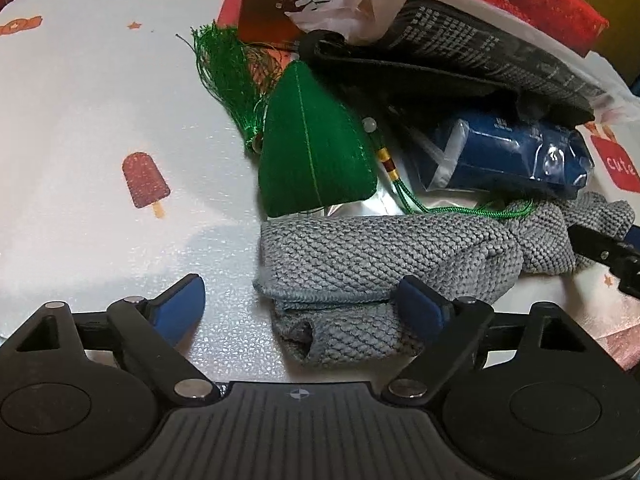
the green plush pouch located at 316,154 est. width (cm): 5
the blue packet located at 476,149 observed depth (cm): 16
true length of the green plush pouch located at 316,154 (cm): 7
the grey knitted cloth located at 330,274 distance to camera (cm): 14
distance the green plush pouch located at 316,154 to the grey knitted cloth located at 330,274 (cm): 5
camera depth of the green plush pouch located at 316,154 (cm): 16
